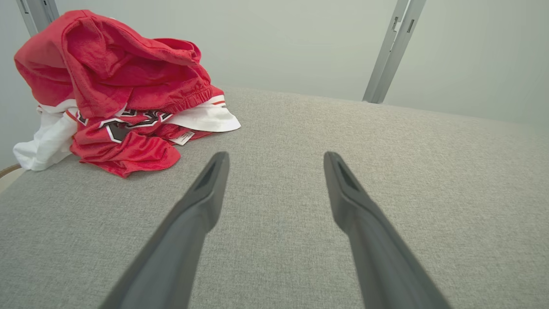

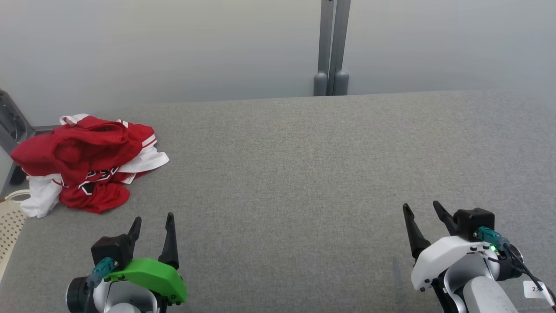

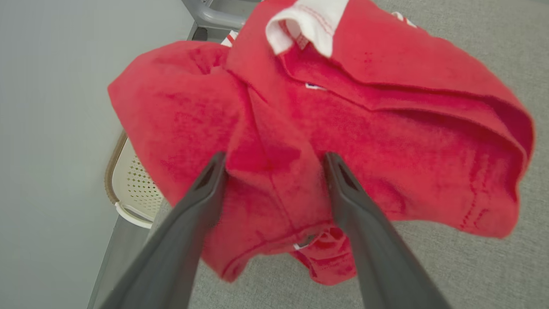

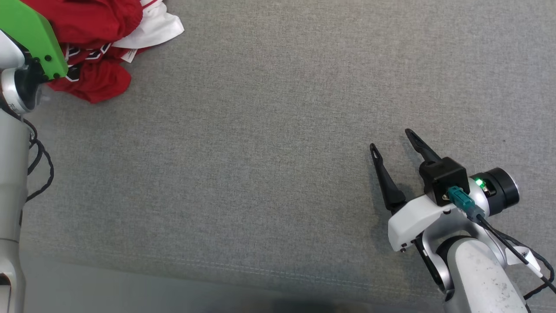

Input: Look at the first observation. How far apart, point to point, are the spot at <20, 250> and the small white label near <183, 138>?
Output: My estimate is 190 mm.
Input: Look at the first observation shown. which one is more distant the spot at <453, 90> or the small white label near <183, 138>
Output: Probably the spot at <453, 90>.
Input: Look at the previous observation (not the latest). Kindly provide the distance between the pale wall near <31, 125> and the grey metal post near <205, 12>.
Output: I'd say 510 mm.
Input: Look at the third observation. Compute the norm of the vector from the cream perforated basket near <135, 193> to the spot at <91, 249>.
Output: Best guess: 148 mm.
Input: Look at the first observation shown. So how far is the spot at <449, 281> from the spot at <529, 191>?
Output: I get 224 mm.
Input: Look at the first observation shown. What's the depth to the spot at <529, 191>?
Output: 317 mm from the camera.
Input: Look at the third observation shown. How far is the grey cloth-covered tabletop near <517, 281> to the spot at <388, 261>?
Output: Close to 167 mm.
